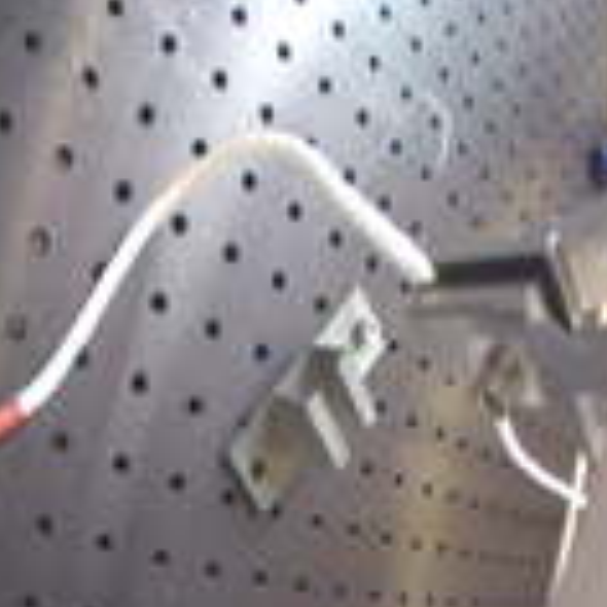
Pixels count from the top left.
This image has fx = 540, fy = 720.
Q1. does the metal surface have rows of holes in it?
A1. yes, it does

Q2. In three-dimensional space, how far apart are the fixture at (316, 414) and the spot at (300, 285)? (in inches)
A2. 1.9 inches.

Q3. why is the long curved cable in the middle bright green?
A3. it isn't green, the long curved cable is mostly white.

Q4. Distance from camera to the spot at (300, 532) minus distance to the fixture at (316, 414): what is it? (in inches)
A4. 1.3 inches.

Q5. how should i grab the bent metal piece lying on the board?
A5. pinch one of its upright tabs

